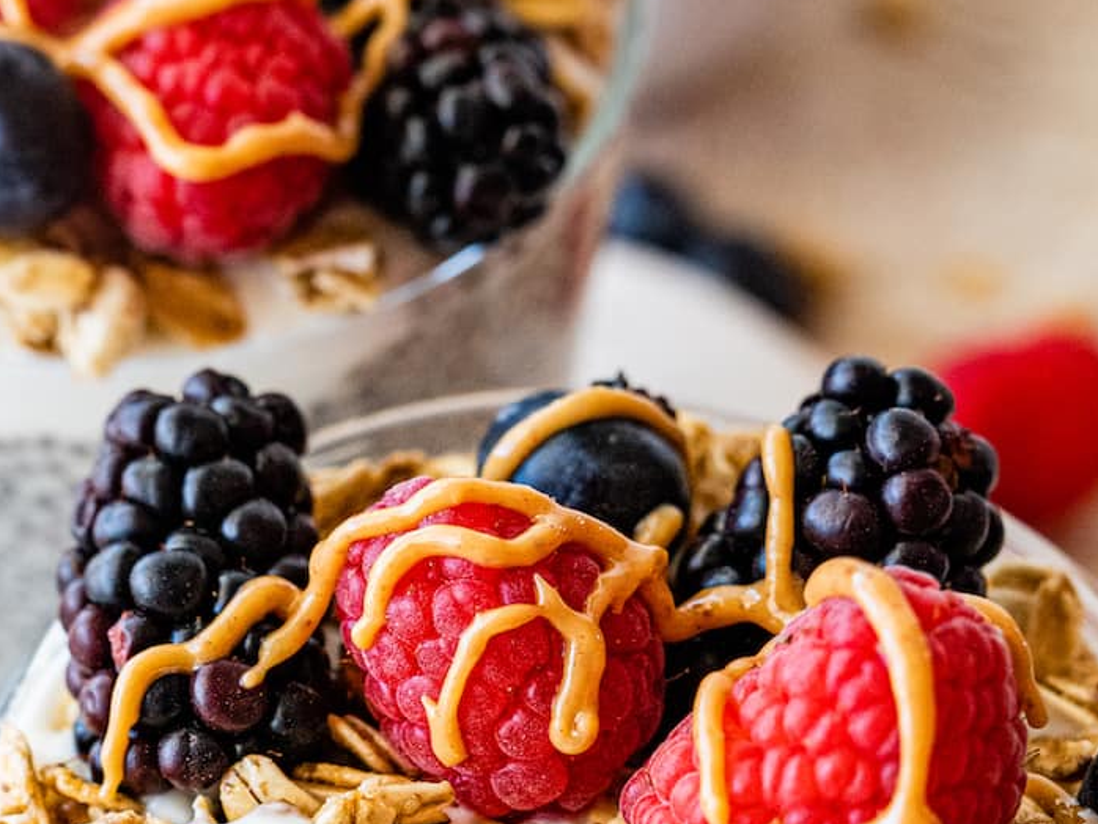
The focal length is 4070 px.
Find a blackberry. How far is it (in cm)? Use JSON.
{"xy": [183, 573], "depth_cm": 24.6}
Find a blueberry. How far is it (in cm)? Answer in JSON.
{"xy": [600, 464], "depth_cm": 25.1}
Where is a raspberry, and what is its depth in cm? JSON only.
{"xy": [834, 763], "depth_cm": 22.8}
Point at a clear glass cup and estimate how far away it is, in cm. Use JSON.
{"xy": [14, 444], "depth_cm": 29.3}
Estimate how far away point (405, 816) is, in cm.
24.3
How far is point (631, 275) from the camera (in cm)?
38.2
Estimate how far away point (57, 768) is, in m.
0.25
